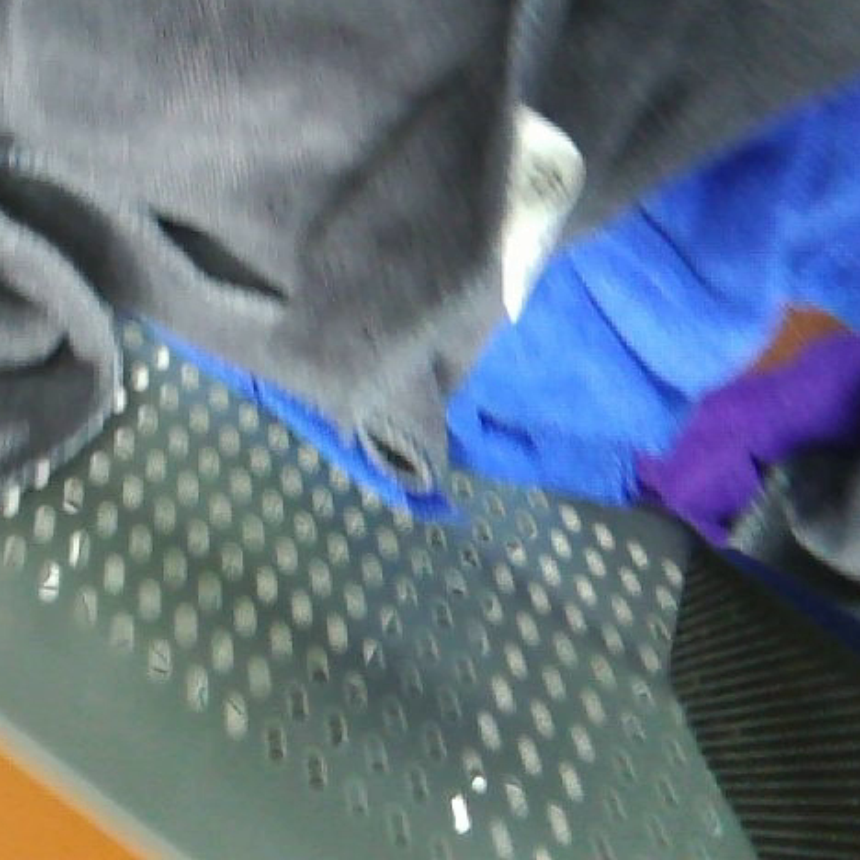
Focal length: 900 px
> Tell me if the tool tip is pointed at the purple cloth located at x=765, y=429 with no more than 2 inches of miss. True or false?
False
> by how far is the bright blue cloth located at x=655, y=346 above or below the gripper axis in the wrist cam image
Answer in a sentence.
According to the wrist camera, the bright blue cloth located at x=655, y=346 sits relative to the claw's center line at 0.4 inches up.
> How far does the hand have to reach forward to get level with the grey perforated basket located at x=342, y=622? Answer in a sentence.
Along the gripper's pointing direction, the grey perforated basket located at x=342, y=622 lies ahead of the fingertips by 3.3 inches.
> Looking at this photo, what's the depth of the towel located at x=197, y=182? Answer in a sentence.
The camera is separated from the towel located at x=197, y=182 by 7.9 inches.
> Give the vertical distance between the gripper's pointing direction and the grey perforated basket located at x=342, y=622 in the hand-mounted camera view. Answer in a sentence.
From the hand camera's perspective, the grey perforated basket located at x=342, y=622 is offset from the gripper centerline by 2.4 inches down.
